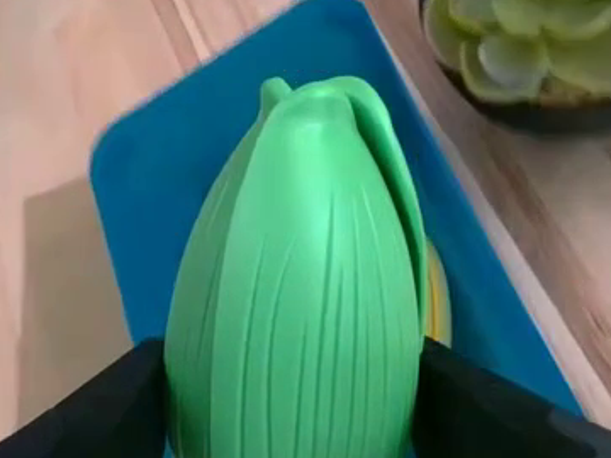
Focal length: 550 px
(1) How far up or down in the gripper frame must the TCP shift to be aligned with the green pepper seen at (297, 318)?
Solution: up: 2.2cm
